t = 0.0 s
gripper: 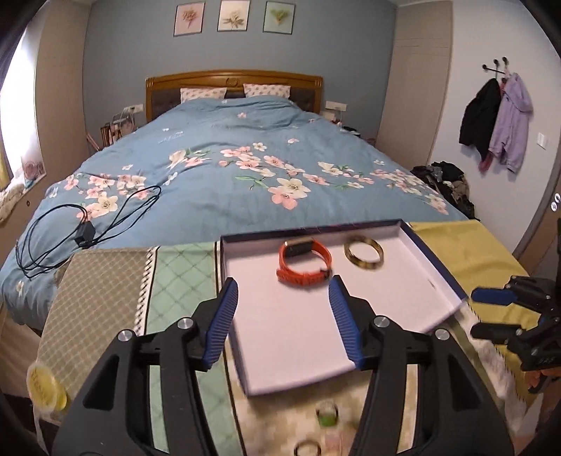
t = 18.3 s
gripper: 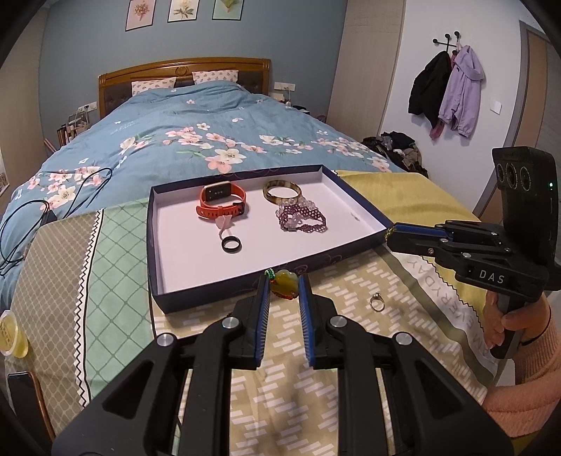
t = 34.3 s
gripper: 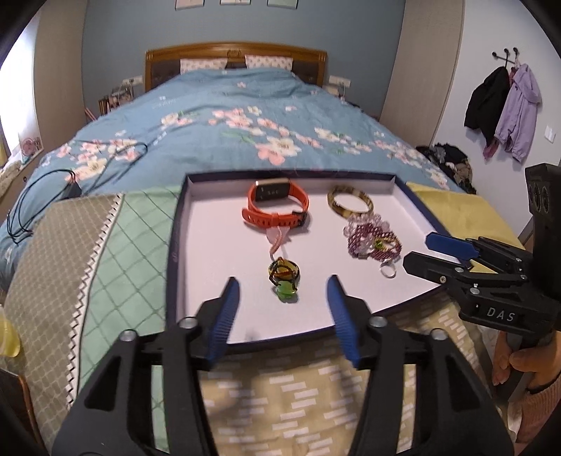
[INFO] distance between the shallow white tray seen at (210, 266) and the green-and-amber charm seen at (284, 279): 2.5 inches
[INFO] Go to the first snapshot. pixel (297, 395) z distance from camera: 5.8 inches
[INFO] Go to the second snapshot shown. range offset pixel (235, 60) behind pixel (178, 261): 56.4 inches
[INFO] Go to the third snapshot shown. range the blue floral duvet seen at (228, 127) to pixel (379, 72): 92.9 inches
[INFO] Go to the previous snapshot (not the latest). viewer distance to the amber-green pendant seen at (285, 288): 4.7 inches
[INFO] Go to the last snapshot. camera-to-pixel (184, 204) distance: 8.0 inches
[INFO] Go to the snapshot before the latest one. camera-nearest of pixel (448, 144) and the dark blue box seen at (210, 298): the dark blue box seen at (210, 298)
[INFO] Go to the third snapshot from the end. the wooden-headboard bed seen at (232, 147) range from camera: 29.1 inches
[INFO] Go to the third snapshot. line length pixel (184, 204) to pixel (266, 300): 4.9 inches
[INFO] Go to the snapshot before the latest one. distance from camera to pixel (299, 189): 13.6 inches
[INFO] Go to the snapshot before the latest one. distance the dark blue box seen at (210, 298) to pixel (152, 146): 23.1 inches
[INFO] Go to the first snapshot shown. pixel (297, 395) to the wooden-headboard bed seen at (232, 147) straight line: 29.9 inches
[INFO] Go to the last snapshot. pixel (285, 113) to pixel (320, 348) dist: 37.5 inches
